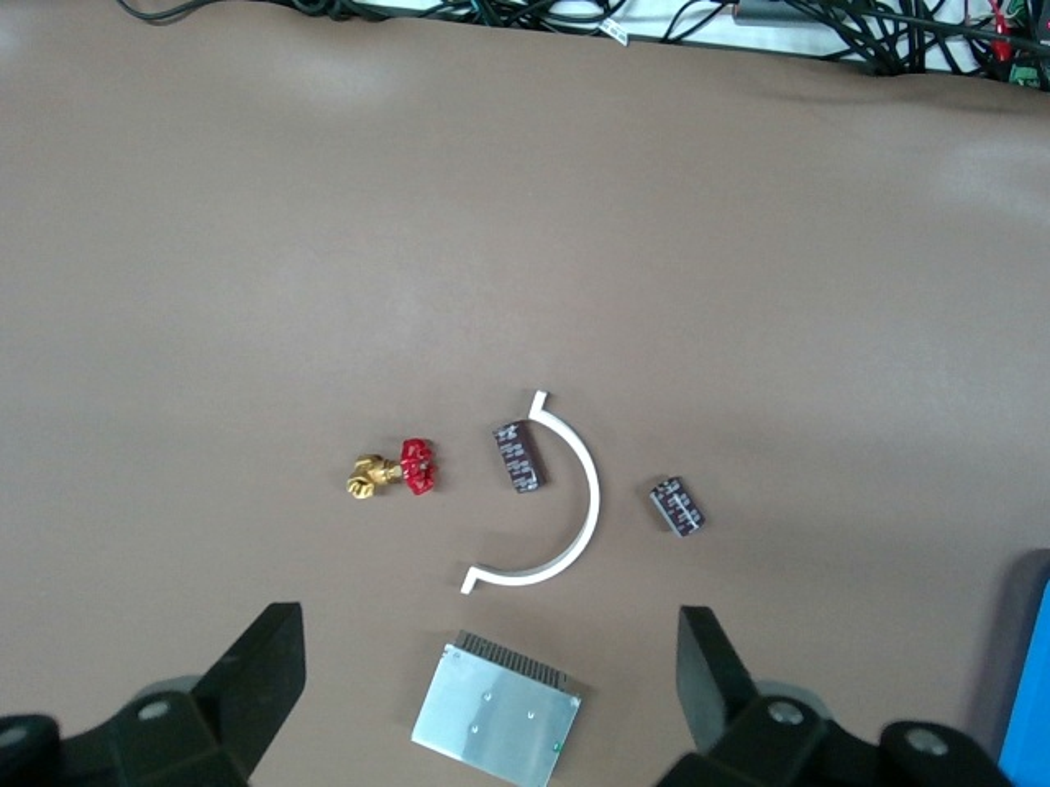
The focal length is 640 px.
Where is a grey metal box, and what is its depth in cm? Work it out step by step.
Pixel: (497, 714)
Edge pixels: (432, 683), (565, 738)
Span in pixels = sqrt((565 - 432)**2 + (738 - 683)**2) = 144 px
Physical span ~ 12.9 cm
Depth = focal length * physical span / span in pixels = 640 * 12.9 / 144 = 57.3 cm
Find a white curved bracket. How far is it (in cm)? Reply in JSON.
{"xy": [479, 573], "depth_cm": 57.9}
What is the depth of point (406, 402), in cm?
59.9
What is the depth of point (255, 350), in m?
0.607
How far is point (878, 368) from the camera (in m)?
0.565
